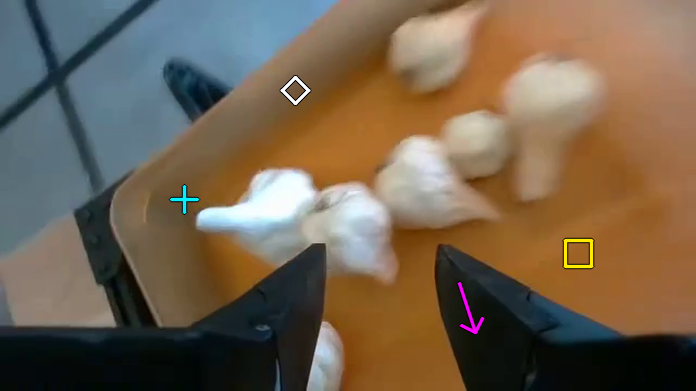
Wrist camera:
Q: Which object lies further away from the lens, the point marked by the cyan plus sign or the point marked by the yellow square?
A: The point marked by the cyan plus sign
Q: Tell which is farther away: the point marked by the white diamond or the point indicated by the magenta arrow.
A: The point marked by the white diamond
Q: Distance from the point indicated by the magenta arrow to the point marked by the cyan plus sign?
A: 0.201 meters
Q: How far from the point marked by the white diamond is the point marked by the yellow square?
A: 0.173 meters
